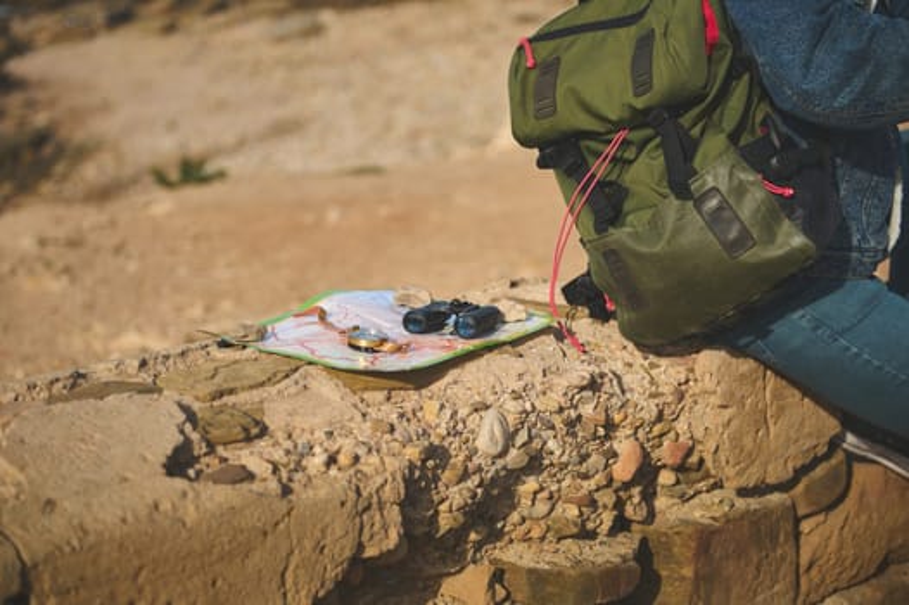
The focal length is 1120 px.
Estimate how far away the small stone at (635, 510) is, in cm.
271.2
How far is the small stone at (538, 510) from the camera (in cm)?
257.0
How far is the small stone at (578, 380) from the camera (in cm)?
258.6
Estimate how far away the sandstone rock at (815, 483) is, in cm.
291.8
